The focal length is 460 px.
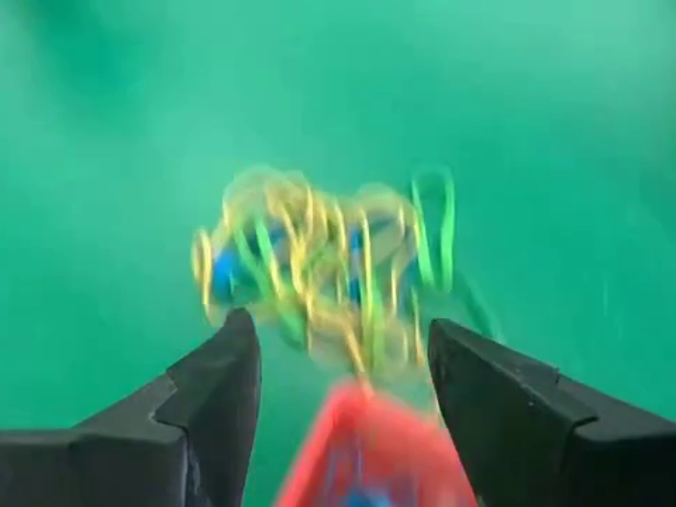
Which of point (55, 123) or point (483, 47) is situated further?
point (483, 47)

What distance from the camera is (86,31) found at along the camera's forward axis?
1.020 ft

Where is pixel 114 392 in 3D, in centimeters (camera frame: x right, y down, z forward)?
(-11.6, 7.2, 23.0)

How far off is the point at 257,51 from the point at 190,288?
0.576 ft

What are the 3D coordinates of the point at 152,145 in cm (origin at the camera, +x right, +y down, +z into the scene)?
(-11.8, -6.8, 28.4)

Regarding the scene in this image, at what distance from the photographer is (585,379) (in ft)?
0.843

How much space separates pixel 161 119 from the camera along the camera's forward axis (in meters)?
0.291

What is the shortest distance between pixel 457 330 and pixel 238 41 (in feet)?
0.957

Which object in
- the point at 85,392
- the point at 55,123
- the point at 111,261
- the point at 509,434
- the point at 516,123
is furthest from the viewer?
the point at 516,123

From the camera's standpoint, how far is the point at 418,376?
0.246 meters

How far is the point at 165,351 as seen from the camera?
240 mm

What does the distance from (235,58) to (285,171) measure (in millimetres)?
97

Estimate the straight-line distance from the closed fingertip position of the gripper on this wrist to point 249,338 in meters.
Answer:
0.029

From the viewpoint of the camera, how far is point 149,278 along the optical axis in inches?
9.96

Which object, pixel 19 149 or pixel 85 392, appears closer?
pixel 85 392

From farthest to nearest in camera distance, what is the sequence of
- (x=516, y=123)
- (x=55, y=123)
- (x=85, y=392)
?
(x=516, y=123), (x=55, y=123), (x=85, y=392)

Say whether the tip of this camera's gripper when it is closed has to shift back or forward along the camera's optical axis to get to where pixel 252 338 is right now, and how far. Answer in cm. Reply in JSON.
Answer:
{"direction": "back", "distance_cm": 2.0}

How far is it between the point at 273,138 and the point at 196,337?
13.4 cm

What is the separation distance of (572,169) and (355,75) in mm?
156

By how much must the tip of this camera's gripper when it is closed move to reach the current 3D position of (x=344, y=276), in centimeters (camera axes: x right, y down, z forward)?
(0.0, -0.6, 14.0)

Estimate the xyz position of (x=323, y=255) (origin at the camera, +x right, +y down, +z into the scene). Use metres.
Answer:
(-0.009, 0.001, 0.252)

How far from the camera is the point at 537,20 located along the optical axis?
1.155 ft

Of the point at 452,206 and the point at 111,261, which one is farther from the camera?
the point at 452,206

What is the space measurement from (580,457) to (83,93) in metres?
0.334

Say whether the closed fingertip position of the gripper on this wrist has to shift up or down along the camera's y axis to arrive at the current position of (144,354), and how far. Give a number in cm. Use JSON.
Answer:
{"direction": "down", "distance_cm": 3.5}

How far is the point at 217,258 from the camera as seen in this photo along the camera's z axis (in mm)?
260

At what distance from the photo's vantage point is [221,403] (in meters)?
0.067
